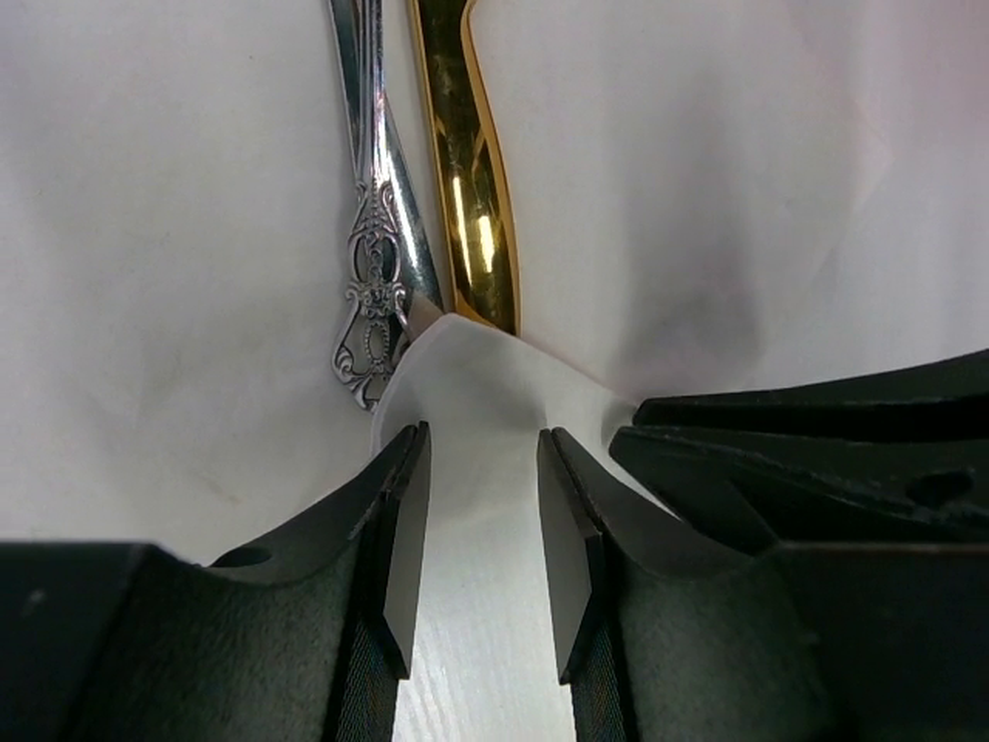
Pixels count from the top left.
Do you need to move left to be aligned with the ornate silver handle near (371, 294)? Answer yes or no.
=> Yes.
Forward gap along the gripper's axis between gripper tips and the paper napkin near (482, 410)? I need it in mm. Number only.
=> 12
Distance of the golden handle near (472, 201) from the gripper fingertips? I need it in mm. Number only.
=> 59
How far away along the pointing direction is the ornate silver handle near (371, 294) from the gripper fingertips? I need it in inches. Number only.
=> 0.8
